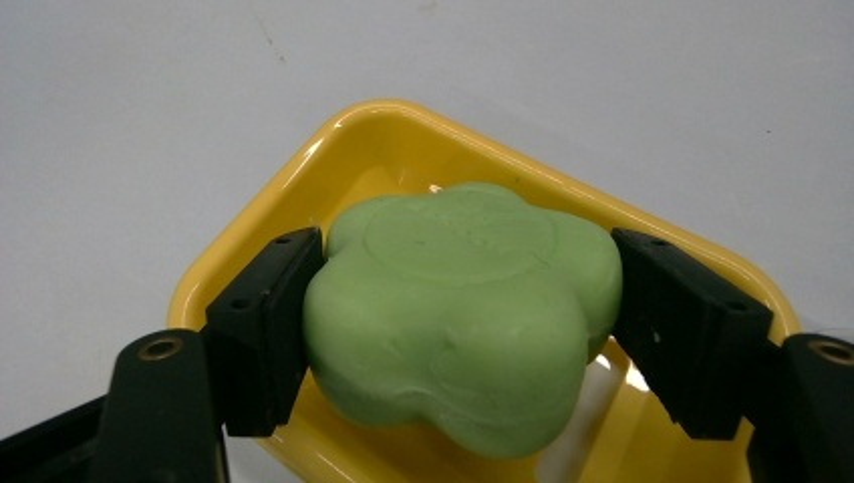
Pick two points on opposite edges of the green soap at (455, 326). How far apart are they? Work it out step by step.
Real size ≈ 4.7 cm
Edges: (431, 423), (491, 185)
Size in the image = sqrt((491 - 431)^2 + (423 - 185)^2) = 245 px
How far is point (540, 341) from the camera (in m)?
0.062
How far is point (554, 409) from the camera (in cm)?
6.5
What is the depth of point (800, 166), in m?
0.154
